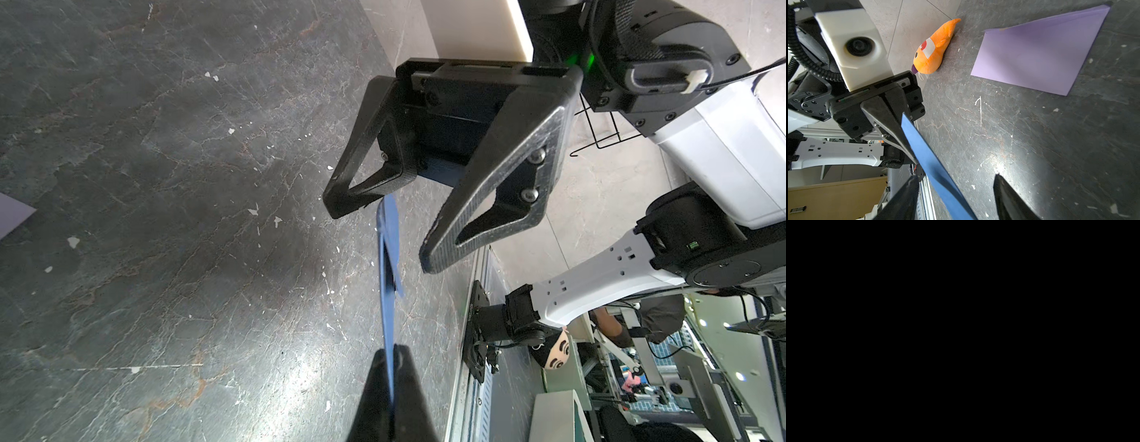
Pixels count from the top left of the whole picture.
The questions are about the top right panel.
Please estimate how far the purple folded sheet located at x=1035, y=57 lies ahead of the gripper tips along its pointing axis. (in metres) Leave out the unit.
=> 0.168
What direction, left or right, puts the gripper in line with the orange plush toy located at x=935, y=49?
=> left
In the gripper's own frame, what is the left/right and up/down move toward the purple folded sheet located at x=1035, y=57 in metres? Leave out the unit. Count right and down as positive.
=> (0.134, -0.069)
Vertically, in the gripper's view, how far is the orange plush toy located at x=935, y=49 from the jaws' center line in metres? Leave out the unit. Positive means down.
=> -0.073
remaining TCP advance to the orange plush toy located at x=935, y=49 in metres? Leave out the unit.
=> 0.423
